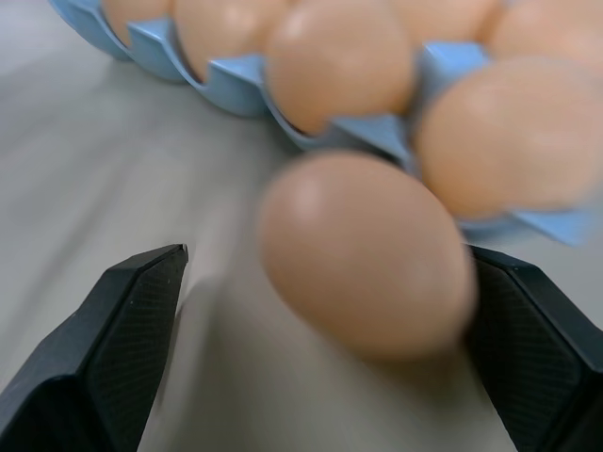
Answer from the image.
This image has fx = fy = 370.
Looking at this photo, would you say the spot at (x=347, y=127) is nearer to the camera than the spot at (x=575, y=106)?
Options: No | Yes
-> No
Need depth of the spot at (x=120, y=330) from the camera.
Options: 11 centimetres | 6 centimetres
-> 6 centimetres
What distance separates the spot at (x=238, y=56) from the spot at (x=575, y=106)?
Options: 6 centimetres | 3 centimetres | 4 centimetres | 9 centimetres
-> 9 centimetres
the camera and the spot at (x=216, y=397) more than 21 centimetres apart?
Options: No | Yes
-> No
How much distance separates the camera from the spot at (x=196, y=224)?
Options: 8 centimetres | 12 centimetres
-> 12 centimetres
